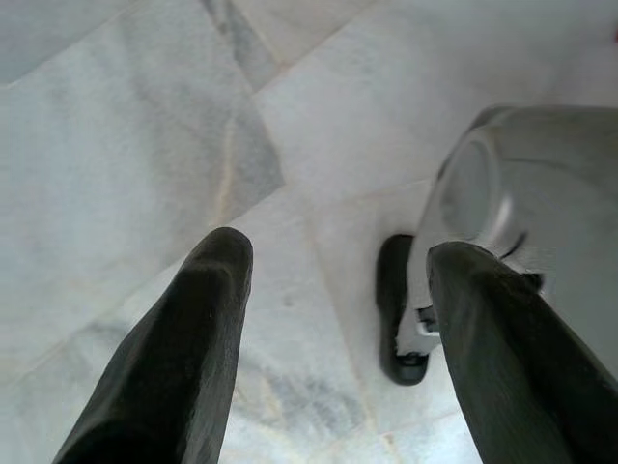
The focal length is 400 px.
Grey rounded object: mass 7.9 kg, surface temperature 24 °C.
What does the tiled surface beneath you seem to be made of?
Marble or similar stone
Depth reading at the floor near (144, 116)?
54.7 cm
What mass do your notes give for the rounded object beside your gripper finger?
7.9 kg
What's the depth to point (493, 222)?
18.1 cm
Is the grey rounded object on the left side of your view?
No, the grey rounded object is on the right side.
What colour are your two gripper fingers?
Black
